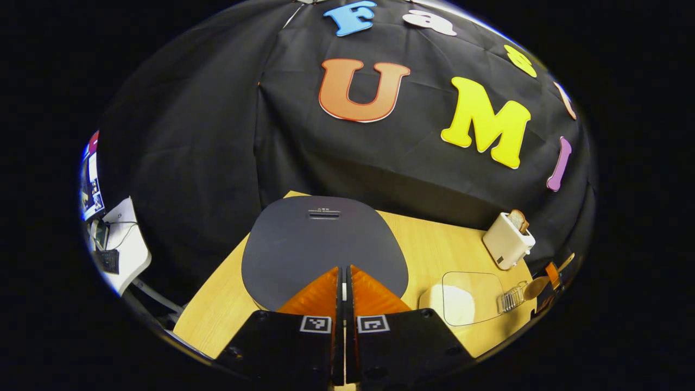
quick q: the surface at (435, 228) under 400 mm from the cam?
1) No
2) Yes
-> 1
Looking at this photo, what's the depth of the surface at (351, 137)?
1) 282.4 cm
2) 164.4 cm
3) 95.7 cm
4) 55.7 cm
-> 4
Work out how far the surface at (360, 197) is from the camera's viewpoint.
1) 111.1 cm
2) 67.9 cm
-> 2
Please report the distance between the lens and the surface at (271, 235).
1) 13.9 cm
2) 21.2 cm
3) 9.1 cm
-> 2
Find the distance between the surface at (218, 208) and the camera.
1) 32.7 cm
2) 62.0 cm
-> 2
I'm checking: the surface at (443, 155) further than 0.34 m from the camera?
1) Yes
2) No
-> 1
